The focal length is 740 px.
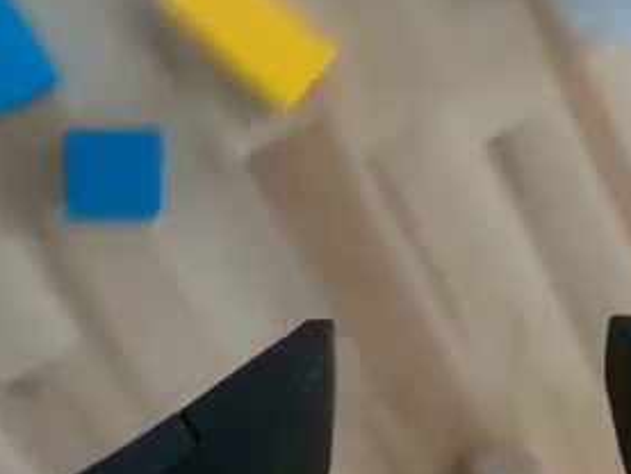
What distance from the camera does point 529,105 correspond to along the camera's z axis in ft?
1.024

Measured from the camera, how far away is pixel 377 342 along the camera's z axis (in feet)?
1.051

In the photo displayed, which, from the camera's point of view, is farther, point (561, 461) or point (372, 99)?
point (561, 461)

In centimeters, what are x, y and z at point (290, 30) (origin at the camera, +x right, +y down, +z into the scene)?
(-0.8, -7.7, 27.8)

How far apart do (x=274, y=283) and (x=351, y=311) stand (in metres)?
0.035

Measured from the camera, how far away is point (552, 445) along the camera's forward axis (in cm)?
34.2

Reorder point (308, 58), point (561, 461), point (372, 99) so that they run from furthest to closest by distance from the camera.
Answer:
point (561, 461)
point (372, 99)
point (308, 58)

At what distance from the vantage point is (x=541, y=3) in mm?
305

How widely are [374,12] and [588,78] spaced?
0.328 feet

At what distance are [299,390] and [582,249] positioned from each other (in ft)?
0.897

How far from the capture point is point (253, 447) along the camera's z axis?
7.0 cm

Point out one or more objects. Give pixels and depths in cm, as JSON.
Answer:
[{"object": "yellow block", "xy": [247, 26], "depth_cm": 27.6}]

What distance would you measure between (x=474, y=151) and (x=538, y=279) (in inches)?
2.61

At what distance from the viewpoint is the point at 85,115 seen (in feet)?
0.946

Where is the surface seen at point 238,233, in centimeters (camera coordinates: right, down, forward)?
(-3.0, -0.1, 30.4)

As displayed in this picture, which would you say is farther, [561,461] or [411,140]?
[561,461]

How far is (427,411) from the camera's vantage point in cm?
32.9

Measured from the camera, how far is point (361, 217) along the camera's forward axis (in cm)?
31.0
